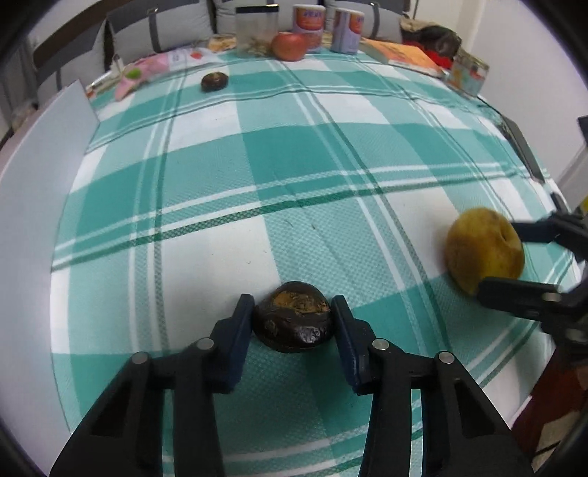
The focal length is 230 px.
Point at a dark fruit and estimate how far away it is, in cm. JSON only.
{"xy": [294, 321], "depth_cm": 9.8}
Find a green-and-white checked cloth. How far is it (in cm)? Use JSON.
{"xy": [294, 154], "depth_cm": 18.4}
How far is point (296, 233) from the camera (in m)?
0.147
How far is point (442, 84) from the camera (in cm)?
35.5
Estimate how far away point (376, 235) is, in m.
0.149
